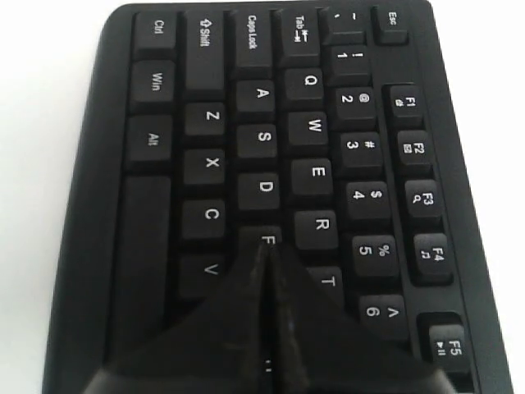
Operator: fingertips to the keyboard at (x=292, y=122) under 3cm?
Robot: no
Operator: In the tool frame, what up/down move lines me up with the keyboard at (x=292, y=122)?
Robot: up: 4.2cm
